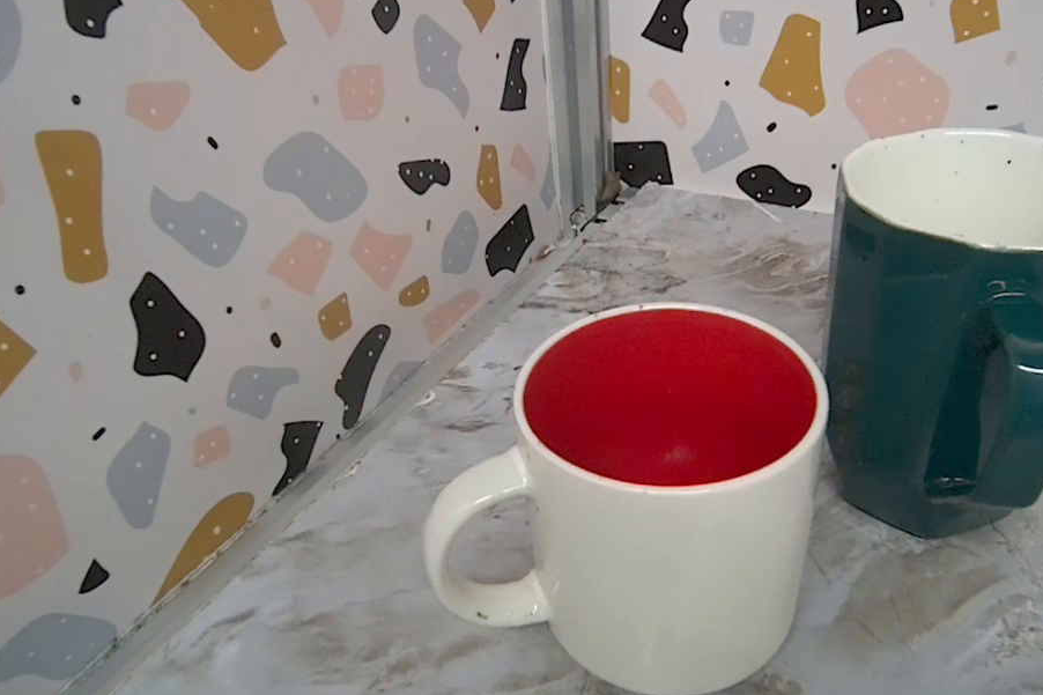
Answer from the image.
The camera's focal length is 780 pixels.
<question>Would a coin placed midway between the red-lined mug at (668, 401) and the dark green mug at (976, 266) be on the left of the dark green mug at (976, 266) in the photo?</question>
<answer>yes</answer>
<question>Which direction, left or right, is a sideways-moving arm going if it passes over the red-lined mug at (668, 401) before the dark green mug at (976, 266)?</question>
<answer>right</answer>
